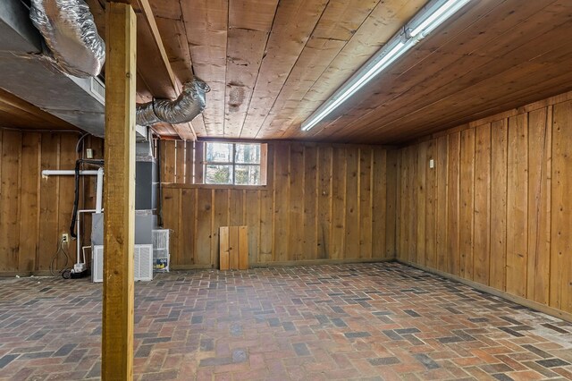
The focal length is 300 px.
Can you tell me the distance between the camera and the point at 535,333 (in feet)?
8.96

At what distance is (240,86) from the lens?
283 cm

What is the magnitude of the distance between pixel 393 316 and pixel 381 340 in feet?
1.98

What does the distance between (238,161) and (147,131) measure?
5.93 ft

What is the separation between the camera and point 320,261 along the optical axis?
5.61 m

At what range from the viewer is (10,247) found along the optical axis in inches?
179

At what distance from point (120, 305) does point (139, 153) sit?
10.7ft

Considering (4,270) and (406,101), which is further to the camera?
(4,270)

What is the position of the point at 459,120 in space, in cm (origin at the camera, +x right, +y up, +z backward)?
(234, 94, -405)

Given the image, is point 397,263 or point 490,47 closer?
point 490,47

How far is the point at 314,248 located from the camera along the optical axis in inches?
222

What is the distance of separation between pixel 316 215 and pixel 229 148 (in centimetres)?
206

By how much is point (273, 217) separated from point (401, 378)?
3.68m

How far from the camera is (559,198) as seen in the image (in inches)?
122

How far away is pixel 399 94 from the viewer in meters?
2.98

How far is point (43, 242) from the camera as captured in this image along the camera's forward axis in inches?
183

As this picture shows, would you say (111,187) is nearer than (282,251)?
Yes

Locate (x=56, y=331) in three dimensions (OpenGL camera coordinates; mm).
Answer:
(-2058, -1264, -2709)

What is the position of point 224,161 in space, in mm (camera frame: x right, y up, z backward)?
(-1122, 533, -5531)

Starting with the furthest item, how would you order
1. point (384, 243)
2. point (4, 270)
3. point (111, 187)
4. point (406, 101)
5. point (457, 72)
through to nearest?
point (384, 243) → point (4, 270) → point (406, 101) → point (457, 72) → point (111, 187)

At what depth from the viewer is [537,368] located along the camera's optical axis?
2.17m

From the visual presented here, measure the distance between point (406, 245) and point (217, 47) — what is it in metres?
4.93

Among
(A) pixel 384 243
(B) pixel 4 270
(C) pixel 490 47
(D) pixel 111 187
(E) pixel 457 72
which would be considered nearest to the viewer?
(D) pixel 111 187
